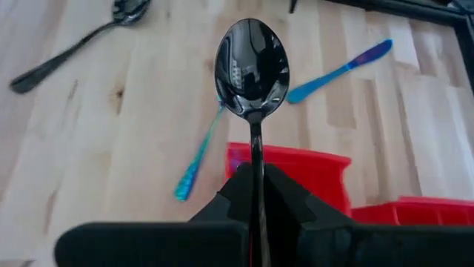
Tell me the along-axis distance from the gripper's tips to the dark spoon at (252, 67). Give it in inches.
1.1
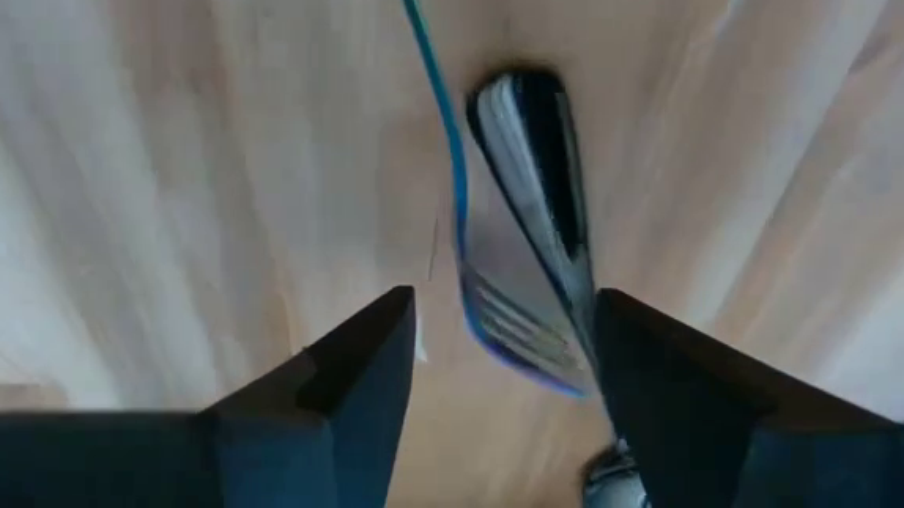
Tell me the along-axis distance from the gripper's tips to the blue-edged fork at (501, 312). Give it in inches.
0.8
